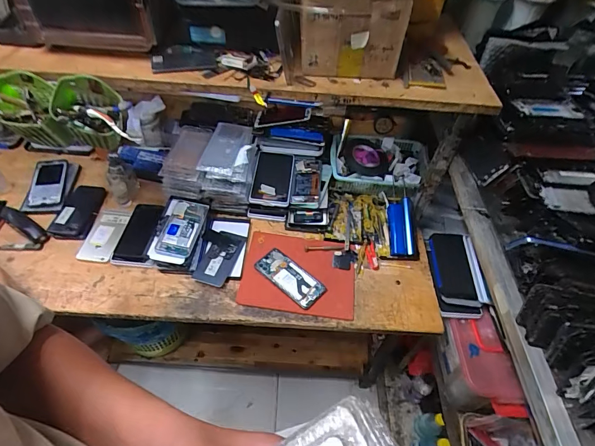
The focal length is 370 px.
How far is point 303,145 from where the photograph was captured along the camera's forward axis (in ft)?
3.287

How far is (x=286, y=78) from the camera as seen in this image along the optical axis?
2.086ft

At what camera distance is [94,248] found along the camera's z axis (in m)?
0.831

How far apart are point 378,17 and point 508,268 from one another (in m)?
0.436

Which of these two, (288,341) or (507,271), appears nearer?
(507,271)

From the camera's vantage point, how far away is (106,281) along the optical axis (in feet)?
2.590

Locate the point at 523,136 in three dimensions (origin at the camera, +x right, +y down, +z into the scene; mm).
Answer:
(389, -150, 636)

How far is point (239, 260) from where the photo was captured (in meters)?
0.853

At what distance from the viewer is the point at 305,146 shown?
1005 millimetres

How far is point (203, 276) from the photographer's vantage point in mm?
810

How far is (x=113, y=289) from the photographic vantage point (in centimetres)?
78.1

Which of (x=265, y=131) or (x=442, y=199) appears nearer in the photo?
(x=265, y=131)

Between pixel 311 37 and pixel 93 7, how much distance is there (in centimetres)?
40.8

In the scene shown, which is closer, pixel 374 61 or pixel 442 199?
pixel 374 61

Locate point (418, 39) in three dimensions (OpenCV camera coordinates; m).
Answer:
(0.211, -0.319, 0.642)

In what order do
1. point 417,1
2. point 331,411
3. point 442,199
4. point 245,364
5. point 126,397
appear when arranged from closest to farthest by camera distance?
point 331,411, point 126,397, point 417,1, point 442,199, point 245,364

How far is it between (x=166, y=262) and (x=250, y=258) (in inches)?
7.26

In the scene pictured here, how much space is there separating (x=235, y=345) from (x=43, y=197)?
746 millimetres

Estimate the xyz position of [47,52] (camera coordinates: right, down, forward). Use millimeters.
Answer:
(-413, -281, 608)

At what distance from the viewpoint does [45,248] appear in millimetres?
819

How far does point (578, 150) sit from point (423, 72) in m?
0.293

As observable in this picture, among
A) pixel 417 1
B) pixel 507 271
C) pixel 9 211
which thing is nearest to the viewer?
pixel 417 1

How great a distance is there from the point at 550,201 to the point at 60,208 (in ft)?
3.297
